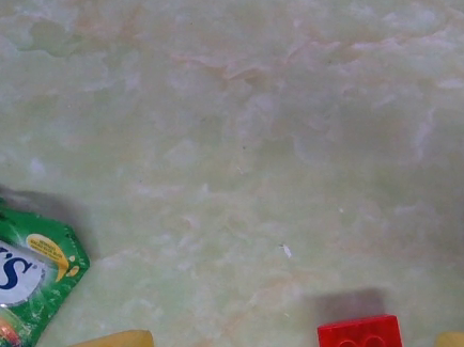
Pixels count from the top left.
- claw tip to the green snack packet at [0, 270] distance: 23.1 cm.
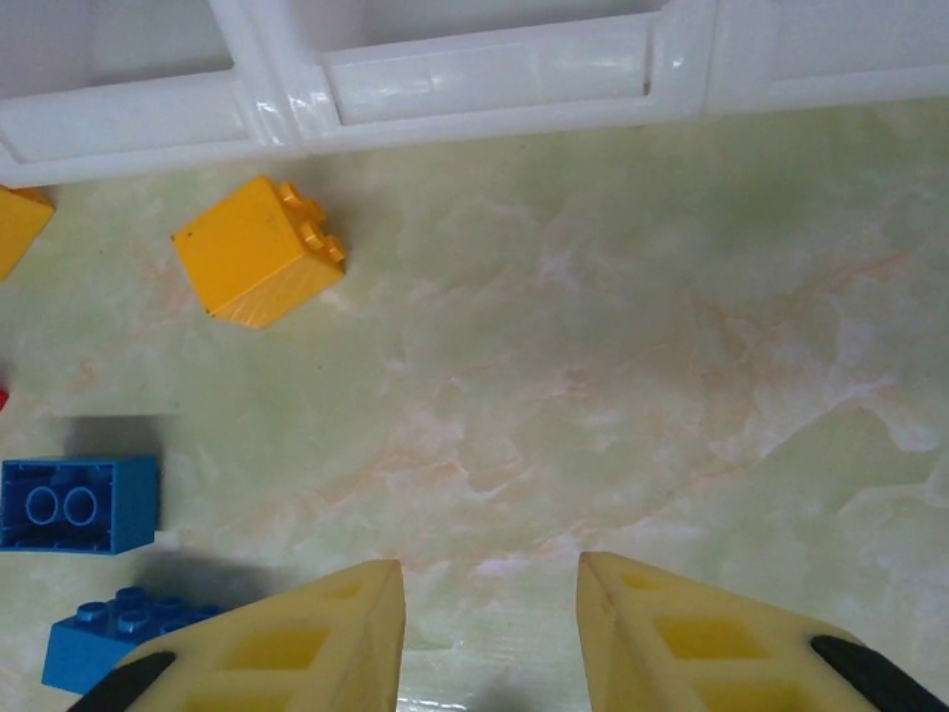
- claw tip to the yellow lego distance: 13.4 cm.
